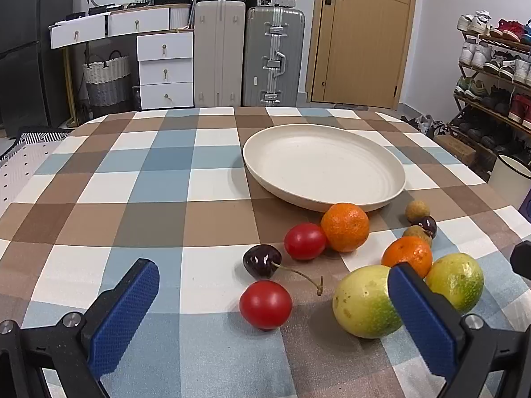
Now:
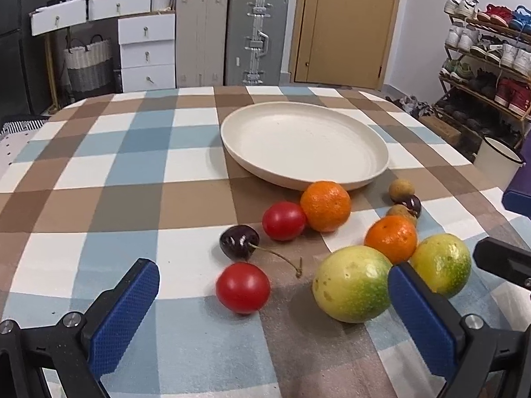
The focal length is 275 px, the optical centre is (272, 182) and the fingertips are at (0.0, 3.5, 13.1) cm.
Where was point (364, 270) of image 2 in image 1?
[382, 288]
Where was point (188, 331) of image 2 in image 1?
[211, 345]
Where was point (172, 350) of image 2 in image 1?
[195, 362]
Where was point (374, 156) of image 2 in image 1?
[391, 177]
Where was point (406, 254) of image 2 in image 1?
[422, 273]
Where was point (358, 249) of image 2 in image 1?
[376, 268]
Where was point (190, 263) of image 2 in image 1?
[214, 280]
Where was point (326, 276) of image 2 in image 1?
[346, 294]
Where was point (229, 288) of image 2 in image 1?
[253, 305]
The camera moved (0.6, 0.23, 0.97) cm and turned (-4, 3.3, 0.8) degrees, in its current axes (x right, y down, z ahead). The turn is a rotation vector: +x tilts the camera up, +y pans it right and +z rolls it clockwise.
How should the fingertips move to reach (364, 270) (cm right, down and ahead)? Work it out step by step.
In image 1: (382, 288)
Lens distortion: too large to triangulate
Depth by eye ≈ 15.3 cm
Right of the camera ≈ 5.6 cm
Down from the camera ≈ 5.3 cm
Offset = (right, down, depth) - fingertips = (5.6, 5.3, 15.3) - (0.0, 3.5, 13.1) = (5.6, 1.8, 2.2) cm
Would closing now pinch that exact spot? no
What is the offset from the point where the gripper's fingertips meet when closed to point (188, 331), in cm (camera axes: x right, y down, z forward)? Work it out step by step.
In image 1: (211, 345)
Lens distortion: too large to triangulate
Depth by eye ≈ 15.9 cm
Right of the camera ≈ -5.6 cm
Down from the camera ≈ 10.1 cm
Offset = (right, down, depth) - fingertips = (-5.6, 10.1, 15.9) - (0.0, 3.5, 13.1) = (-5.6, 6.6, 2.8) cm
Would closing now pinch that exact spot? no
